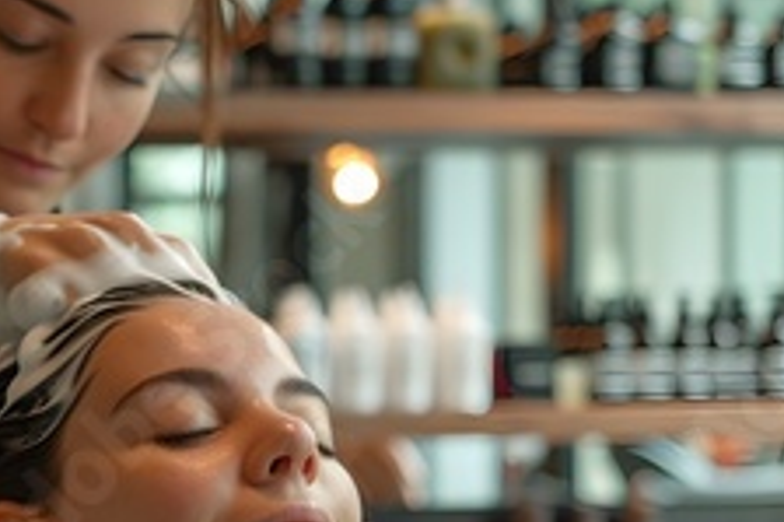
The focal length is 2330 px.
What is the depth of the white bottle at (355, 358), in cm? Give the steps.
Edges: (354, 287), (358, 413)
Physical span: about 20.7 cm
Span in the image = sqrt((358 - 354)^2 + (413 - 287)^2) = 126 px
Distance from the camera = focal length * physical span / span in the image = 2330 * 20.7 / 126 = 382.8 cm
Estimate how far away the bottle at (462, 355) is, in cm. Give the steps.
Edges: (461, 298), (460, 413)
Physical span: about 19.0 cm
Span in the image = sqrt((461 - 460)^2 + (413 - 298)^2) = 115 px
Distance from the camera = focal length * physical span / span in the image = 2330 * 19.0 / 115 = 385.0 cm
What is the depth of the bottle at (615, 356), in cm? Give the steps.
Edges: (616, 300), (616, 401)
Physical span: about 17.1 cm
Span in the image = 401 - 300 = 101 px
Distance from the camera = focal length * physical span / span in the image = 2330 * 17.1 / 101 = 394.5 cm
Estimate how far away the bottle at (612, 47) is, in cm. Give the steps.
Edges: (612, 5), (612, 90)
Physical span: about 14.4 cm
Span in the image = 90 - 5 = 85 px
Distance from the camera = focal length * physical span / span in the image = 2330 * 14.4 / 85 = 394.7 cm
